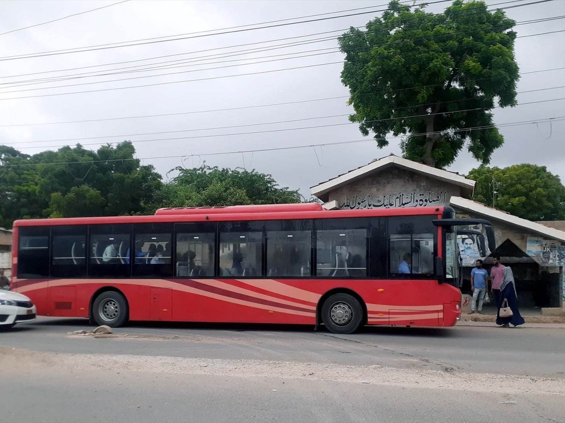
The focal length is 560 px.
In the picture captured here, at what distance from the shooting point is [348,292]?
13015mm

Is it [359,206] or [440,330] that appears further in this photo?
[359,206]

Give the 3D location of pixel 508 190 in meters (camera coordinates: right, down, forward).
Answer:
(19.91, -1.82, 49.25)

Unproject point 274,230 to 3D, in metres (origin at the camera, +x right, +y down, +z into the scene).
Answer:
(-0.19, 0.47, 13.53)

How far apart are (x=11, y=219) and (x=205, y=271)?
1172 inches

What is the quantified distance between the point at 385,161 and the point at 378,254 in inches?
346

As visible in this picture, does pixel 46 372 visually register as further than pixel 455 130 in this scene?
No

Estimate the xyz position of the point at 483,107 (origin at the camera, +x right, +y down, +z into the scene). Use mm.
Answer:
(9993, -5161, 27827)

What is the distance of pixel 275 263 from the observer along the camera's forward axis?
44.2 feet

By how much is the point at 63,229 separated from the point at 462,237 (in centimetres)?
1193

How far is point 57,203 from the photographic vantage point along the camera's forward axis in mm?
30164

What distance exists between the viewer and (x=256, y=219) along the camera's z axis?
13661mm

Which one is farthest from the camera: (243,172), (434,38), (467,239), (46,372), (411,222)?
(243,172)

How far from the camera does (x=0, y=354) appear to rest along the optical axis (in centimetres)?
991

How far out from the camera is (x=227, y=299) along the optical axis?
13.7 meters

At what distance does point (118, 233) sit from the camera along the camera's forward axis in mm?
14473

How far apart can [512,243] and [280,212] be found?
33.9ft

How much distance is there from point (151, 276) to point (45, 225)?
11.1ft

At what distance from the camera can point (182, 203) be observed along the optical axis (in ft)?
103

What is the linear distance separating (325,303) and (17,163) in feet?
126

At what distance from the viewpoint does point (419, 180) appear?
21571 mm

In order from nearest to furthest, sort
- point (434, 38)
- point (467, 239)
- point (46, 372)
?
point (46, 372) → point (467, 239) → point (434, 38)

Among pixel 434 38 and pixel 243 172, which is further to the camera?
pixel 243 172
